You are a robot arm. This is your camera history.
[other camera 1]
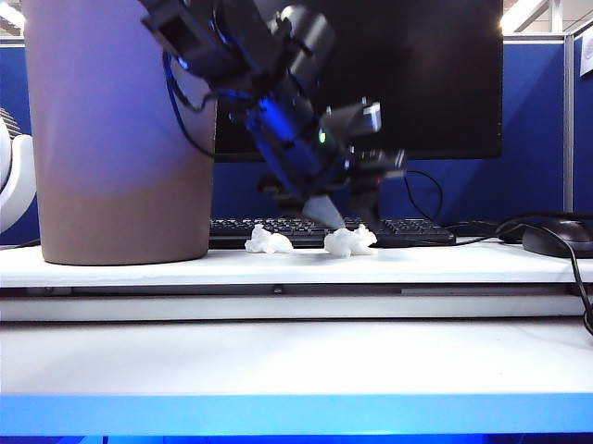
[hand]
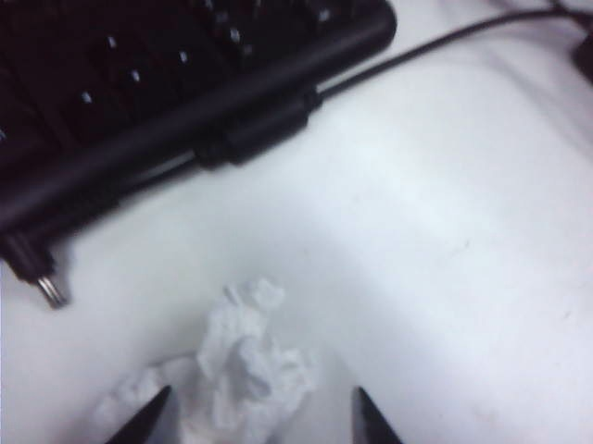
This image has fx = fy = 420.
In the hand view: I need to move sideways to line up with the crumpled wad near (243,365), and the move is 0.006 metres left.
